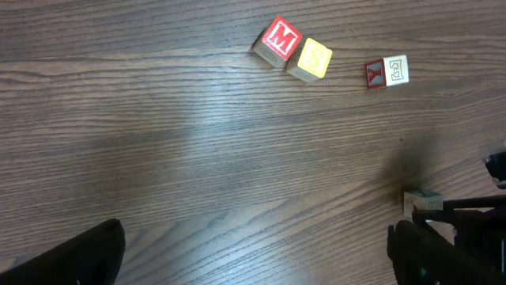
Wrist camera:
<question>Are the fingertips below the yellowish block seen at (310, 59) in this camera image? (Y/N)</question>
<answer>Y.</answer>
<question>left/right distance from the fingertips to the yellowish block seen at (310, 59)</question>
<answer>Right by 0.054 m.</answer>
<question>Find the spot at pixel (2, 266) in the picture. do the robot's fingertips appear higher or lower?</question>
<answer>Higher.</answer>
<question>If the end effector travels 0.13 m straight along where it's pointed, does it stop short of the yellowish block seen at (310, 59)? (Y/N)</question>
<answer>Y.</answer>
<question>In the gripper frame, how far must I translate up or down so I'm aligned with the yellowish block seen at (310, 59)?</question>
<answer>Up by 0.036 m.</answer>
